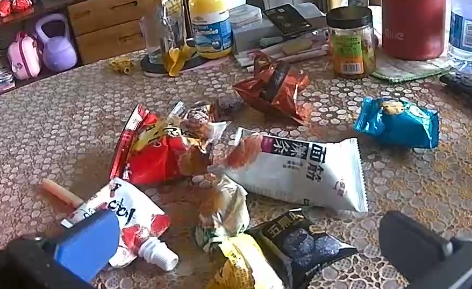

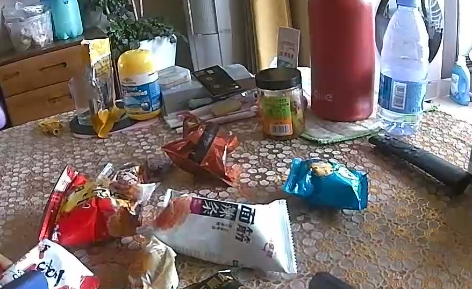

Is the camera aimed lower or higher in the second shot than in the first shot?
higher
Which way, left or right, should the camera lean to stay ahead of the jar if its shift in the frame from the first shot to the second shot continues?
left
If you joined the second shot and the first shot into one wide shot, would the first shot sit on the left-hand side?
yes
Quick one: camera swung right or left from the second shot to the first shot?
left
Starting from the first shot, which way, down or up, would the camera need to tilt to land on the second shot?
up
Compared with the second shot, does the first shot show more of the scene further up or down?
down
